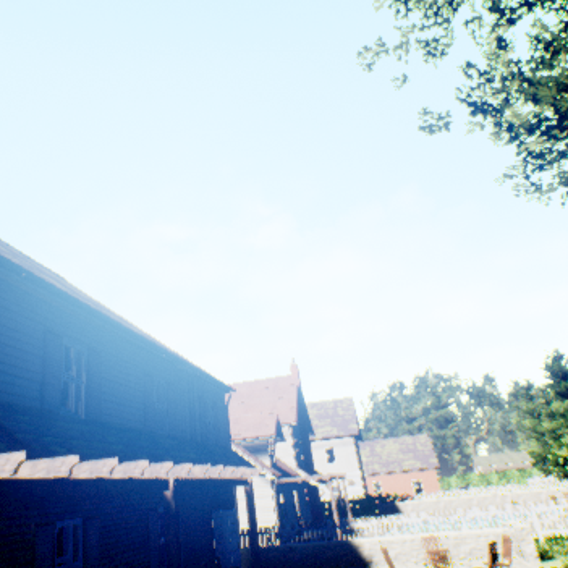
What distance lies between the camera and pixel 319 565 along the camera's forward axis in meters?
20.6

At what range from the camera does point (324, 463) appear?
5661 cm

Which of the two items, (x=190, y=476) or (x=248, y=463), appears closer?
(x=190, y=476)

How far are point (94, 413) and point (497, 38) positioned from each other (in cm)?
1396

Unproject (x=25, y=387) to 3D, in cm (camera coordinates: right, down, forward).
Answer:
(-492, 192, 938)

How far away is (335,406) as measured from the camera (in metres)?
61.9

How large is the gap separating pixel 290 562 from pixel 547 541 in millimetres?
10123

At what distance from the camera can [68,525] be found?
1016 centimetres

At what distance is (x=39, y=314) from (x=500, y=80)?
13.8m

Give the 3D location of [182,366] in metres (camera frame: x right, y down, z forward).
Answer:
(-3.66, 2.76, 17.89)

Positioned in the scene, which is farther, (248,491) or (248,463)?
(248,463)

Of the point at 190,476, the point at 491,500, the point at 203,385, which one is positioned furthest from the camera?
the point at 491,500

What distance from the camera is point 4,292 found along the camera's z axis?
9130 mm

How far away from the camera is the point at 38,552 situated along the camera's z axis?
9.08 meters

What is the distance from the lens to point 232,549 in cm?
1912

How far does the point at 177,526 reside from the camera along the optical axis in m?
7.46

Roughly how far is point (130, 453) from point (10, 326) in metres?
3.86

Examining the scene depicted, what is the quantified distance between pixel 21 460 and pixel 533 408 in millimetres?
80803

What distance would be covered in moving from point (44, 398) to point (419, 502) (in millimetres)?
42446

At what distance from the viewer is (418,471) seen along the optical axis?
7374 centimetres

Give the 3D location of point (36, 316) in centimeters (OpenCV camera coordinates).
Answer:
(-510, 64, 1005)

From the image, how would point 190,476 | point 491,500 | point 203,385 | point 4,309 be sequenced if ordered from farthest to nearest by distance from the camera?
point 491,500
point 203,385
point 4,309
point 190,476

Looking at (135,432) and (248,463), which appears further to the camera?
(248,463)
